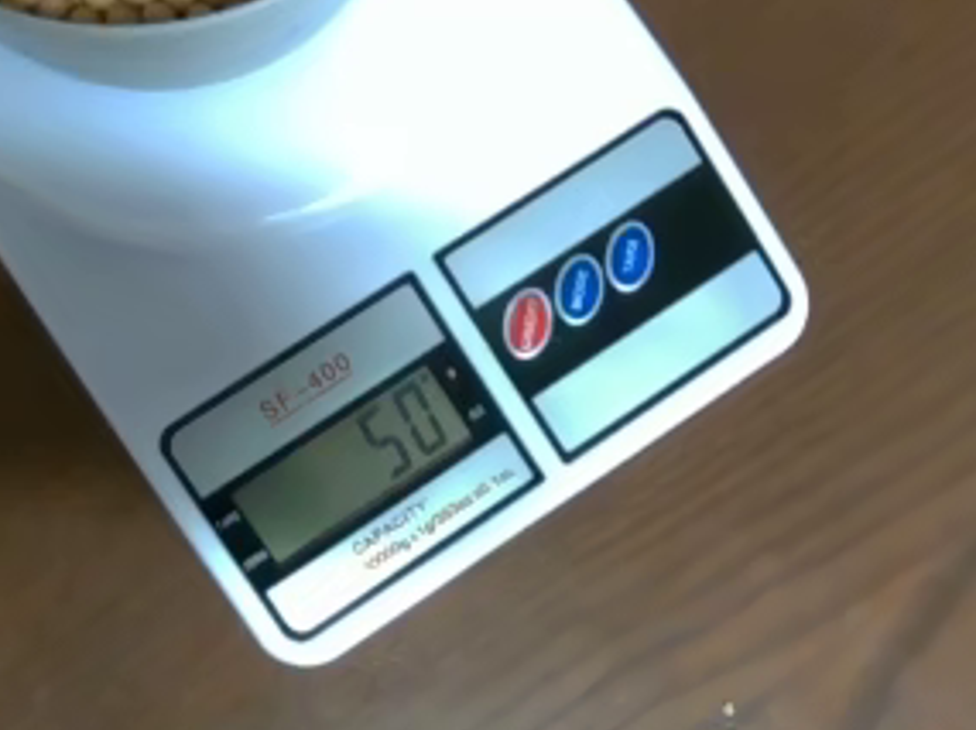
- From the camera's view, the space between the display and the blue MODE button at (631,251) lies on which side of the blue MODE button at (631,251), left or right?
- Left.
- If the picture were mirrored top-to-bottom, would the blue MODE button at (631,251) then sit nearer the top edge than the display?
- No.
- To reach the blue MODE button at (631,251) starting at the display, which would be the wrong way to move in the image, left or right?
- Left.
